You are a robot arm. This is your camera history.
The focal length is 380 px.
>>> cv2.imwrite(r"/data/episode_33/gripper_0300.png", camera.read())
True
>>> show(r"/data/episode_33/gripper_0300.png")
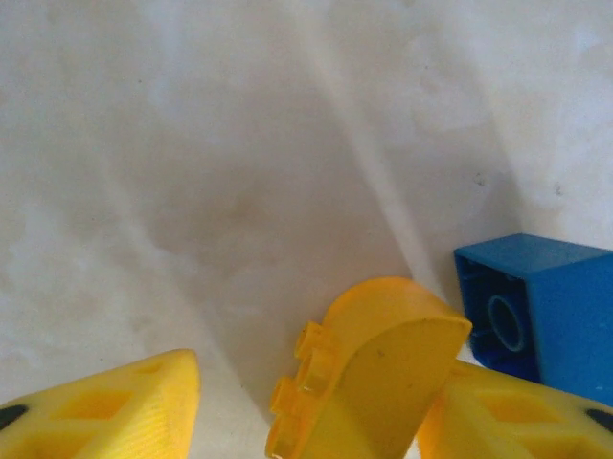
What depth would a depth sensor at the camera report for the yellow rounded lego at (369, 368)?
Around 7.2 cm.

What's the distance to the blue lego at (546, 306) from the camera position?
Around 7.1 cm.

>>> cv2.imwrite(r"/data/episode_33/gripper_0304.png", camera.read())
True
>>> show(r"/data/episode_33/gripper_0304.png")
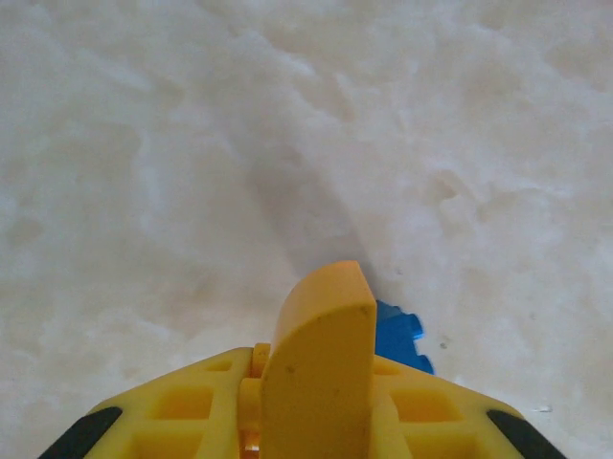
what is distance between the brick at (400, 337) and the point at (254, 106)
Around 10.6 cm.

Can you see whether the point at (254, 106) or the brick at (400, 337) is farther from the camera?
The point at (254, 106).

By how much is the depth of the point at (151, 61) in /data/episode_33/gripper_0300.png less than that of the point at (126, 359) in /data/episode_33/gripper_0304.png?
5.6 cm.

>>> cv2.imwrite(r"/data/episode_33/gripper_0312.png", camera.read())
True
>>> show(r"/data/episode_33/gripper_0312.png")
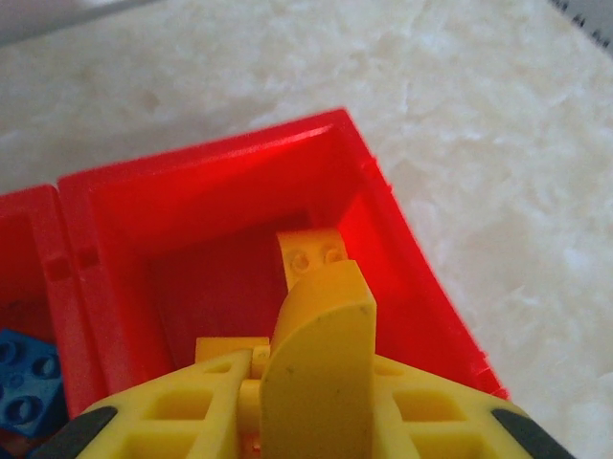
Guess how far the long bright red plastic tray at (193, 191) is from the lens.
Around 16.2 cm.

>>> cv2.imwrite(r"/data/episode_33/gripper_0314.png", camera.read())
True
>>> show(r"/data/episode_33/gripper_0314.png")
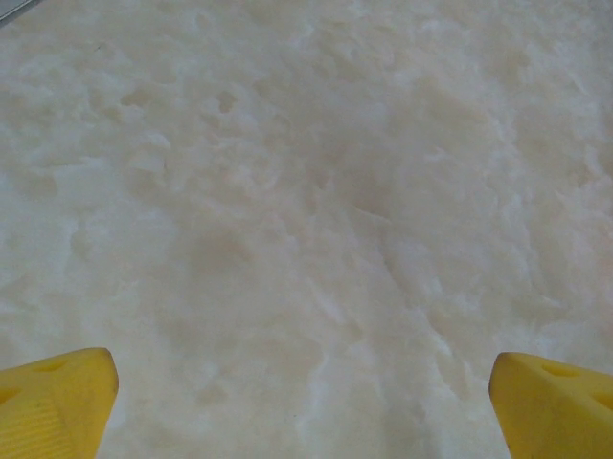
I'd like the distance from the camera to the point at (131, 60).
Around 20.8 cm.

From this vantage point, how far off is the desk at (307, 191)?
Around 21.5 cm.

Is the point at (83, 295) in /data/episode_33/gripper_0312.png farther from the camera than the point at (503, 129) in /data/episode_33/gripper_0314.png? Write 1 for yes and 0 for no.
0

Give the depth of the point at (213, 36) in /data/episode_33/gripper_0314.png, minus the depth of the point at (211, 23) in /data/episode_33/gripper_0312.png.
-5.6 cm.

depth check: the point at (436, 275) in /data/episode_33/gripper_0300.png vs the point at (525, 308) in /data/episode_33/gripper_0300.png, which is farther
The point at (436, 275) in /data/episode_33/gripper_0300.png.

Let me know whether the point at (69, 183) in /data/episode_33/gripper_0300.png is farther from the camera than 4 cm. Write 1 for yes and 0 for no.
1

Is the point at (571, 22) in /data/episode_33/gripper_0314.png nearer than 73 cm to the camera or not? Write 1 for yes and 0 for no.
1

